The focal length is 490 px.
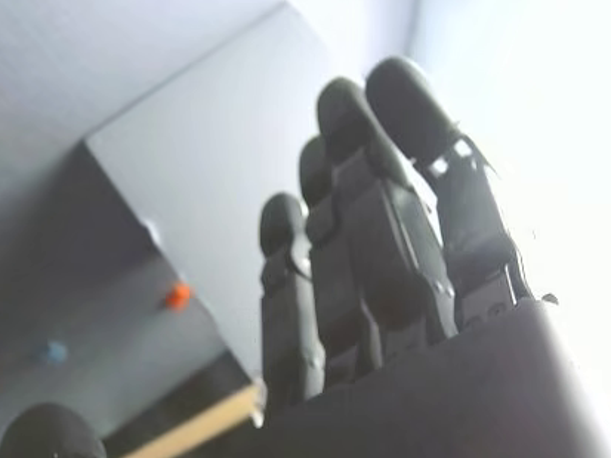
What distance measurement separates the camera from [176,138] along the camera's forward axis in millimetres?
278

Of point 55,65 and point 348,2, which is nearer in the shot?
point 55,65

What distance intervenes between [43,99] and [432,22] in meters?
0.28

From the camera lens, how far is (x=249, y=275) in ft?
0.81

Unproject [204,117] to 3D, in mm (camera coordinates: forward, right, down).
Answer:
(281, -55, -60)

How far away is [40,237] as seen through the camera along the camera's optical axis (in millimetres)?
324

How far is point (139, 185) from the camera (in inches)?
10.60

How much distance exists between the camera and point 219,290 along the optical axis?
0.24m

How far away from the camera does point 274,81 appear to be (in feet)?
0.94

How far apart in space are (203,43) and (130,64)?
4.3cm

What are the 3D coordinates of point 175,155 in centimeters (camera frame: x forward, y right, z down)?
(27.4, -7.0, -3.9)

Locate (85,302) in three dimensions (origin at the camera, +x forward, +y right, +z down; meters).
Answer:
(0.423, -0.191, 0.064)

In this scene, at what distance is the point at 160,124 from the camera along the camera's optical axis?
0.923 feet

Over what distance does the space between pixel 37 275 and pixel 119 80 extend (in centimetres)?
16.8

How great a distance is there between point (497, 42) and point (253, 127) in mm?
186

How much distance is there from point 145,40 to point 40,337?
0.954ft

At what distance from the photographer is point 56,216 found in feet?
1.04

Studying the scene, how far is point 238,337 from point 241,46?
16.6 centimetres

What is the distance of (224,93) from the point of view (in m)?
0.28
